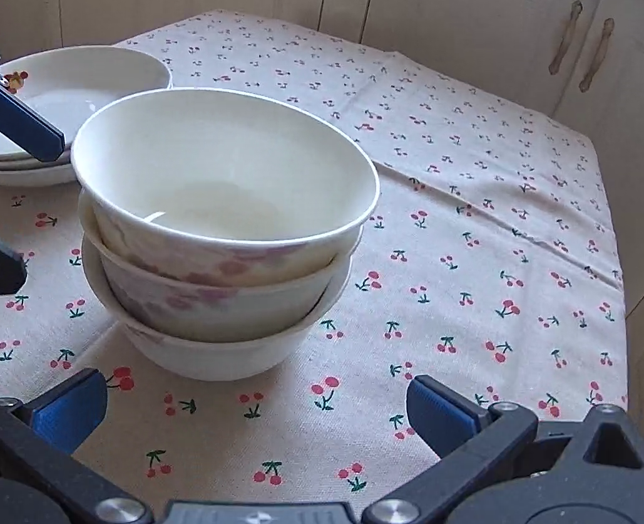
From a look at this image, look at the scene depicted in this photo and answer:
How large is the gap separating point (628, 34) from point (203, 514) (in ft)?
2.832

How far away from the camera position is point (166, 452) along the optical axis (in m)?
0.168

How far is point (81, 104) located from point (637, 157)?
0.871m

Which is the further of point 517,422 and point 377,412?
point 377,412

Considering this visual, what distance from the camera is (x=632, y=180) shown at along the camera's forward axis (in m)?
0.734

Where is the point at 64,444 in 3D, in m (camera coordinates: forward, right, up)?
(0.093, -0.060, -0.044)

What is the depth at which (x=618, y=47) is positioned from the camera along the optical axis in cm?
60.9

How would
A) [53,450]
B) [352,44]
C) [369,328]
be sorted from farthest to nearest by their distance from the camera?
[352,44] > [369,328] > [53,450]

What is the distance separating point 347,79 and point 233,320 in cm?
39.9

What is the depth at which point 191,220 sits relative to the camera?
204 millimetres

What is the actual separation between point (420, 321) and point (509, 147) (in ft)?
0.922

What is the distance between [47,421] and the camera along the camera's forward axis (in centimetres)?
8.7

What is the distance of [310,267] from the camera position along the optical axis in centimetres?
14.3

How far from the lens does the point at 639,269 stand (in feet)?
2.707

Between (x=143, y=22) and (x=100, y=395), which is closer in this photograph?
(x=100, y=395)

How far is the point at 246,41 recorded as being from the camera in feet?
1.698

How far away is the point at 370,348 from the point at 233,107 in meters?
0.132

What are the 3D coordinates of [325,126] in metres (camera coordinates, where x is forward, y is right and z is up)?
(0.198, 0.002, 0.059)

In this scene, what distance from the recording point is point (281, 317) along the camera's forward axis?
15.6 cm

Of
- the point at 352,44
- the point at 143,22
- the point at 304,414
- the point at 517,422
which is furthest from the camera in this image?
the point at 143,22

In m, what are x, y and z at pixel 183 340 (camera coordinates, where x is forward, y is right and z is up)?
(0.149, -0.046, -0.026)

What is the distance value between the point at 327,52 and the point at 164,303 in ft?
1.593

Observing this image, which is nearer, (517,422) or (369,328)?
(517,422)
